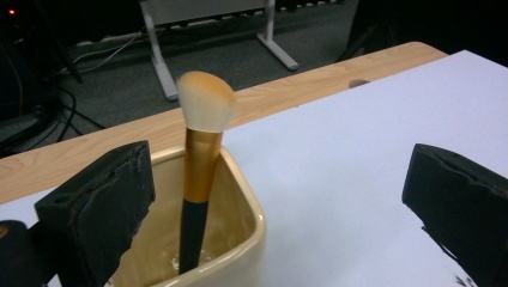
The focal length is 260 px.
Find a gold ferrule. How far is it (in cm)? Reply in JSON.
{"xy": [201, 140], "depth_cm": 15.3}
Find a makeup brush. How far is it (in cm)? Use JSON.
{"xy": [205, 92], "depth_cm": 14.1}
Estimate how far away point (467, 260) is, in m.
0.07
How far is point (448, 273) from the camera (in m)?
0.23
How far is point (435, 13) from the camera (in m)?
1.09
